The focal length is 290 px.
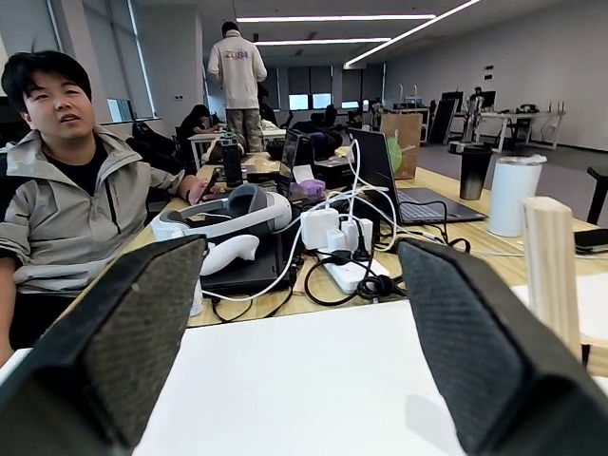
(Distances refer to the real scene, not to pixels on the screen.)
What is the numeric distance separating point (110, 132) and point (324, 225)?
0.742 m

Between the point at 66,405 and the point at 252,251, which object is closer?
the point at 66,405

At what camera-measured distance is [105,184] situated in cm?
84.6

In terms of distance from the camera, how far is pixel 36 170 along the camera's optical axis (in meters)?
0.741

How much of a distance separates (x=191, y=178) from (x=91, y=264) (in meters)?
0.458

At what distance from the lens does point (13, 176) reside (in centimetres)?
72.4

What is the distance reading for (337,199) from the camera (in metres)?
0.650

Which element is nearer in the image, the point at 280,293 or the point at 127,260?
the point at 127,260

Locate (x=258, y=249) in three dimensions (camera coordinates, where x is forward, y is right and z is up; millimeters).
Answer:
(625, -95, -30)

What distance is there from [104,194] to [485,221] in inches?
42.68

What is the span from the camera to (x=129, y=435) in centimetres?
5.9

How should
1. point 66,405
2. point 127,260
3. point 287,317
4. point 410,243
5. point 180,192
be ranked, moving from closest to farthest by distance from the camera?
point 66,405 → point 127,260 → point 410,243 → point 287,317 → point 180,192

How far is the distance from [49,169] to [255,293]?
678mm

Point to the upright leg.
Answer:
(551, 275)

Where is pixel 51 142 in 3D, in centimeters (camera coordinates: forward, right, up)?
(77.0, -67.2, 25.0)

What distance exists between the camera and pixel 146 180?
0.940m

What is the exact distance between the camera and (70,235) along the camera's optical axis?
0.789 meters

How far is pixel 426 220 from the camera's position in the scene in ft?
2.612
